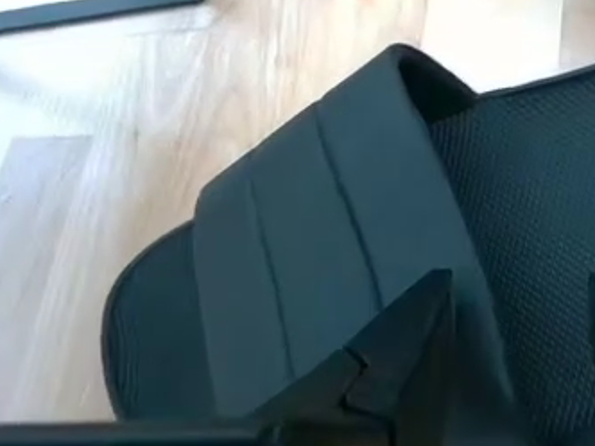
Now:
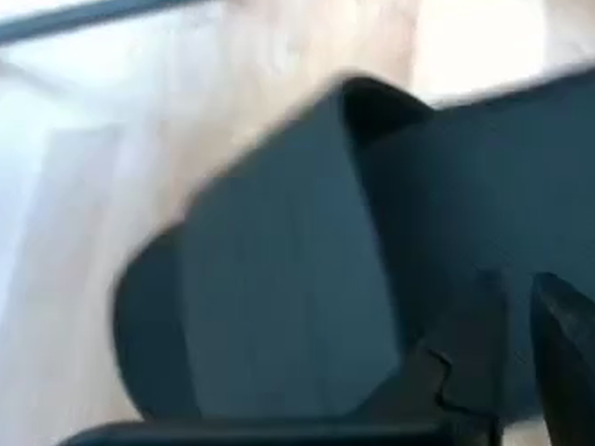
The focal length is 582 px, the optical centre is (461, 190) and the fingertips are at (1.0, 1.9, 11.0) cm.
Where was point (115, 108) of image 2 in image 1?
[86, 115]
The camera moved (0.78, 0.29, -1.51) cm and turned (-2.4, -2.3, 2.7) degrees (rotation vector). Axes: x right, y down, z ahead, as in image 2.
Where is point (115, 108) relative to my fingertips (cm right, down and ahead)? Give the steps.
Match in image 1: (86, 115)
Lens distortion: small
With the camera's turn undone = (86, 115) rotated by (2.4, 2.3, -2.7) degrees = (113, 109)
Disparity in x = 113 - 115 = -2 px, too small to triangulate
Estimated depth ≈ 26.0 cm
Right of the camera = (x - centre x) * depth / focal length = (115 - 461) * 26.0 / 582 = -15.5 cm
Down from the camera = (y - centre y) * depth / focal length = (108 - 190) * 26.0 / 582 = -3.7 cm
From the fingertips = (right, down, depth) - fingertips = (-15.5, -3.7, 26.0) - (1.0, 1.9, 11.0) = (-16.5, -5.6, 15.0) cm
Would closing now pinch that exact spot? no
